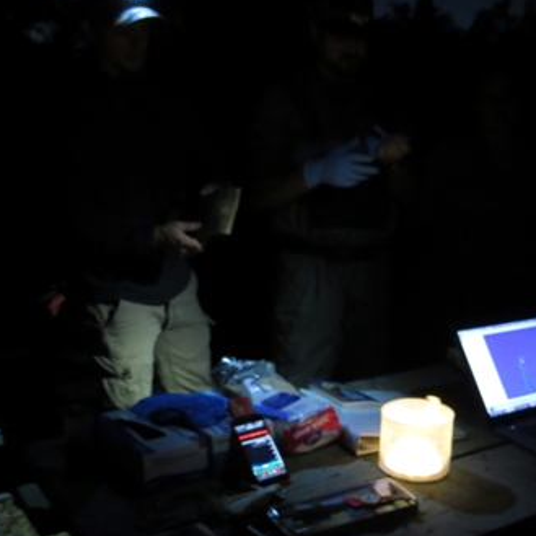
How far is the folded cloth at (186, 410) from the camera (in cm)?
211.7
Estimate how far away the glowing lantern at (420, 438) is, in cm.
199.2
